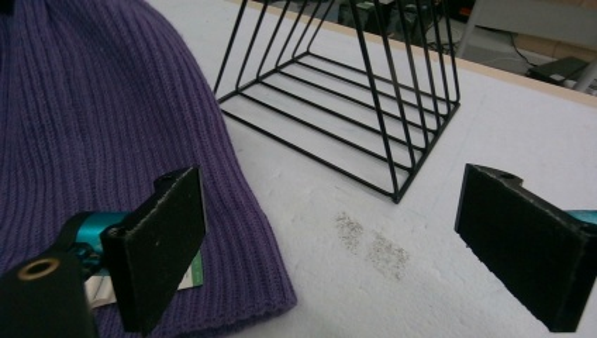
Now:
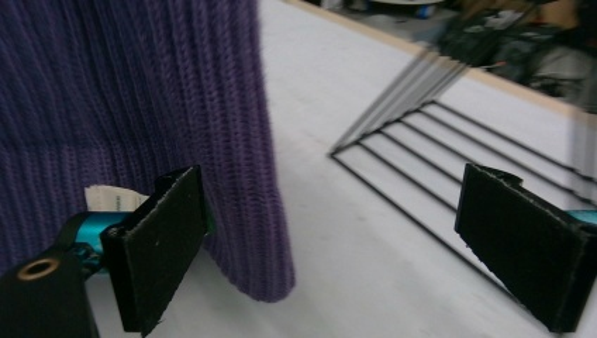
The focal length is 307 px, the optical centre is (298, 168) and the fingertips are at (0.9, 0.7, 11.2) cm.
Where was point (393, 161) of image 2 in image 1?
[280, 107]
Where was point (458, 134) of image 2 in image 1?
[340, 80]
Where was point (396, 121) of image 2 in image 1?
[274, 72]
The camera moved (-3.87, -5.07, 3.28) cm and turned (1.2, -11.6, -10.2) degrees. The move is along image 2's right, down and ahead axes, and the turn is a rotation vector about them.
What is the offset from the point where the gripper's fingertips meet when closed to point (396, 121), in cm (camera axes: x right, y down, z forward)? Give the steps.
Match in image 1: (274, 72)
Lens distortion: small
With the camera's turn undone = (274, 72) rotated by (-1.2, 11.6, 10.2) degrees = (353, 81)
Shift in x = 353 − 396 = -43 px
Pixels from centre = 353 − 298 = 55 px
Depth = (focal length × move right − pixels from centre × move ahead) / shift = (307 × (-3.87) − 55 × 3.28) / (-43) = (-1188.09 − 180.4) / (-43) = -1368.49 / (-43) = 31.8 cm
Right of the camera = (x − centre x) × depth / focal length = (396 − 298) × 31.8 / 307 = 10.2 cm
Down from the camera = (y − centre y) × depth / focal length = (121 − 168) × 31.8 / 307 = -4.9 cm
From the fingertips = (right, down, depth) − fingertips = (10.2, -4.9, 31.8) − (0.9, 0.7, 11.2) = (9.3, -5.6, 20.6) cm
Between the fingers? no
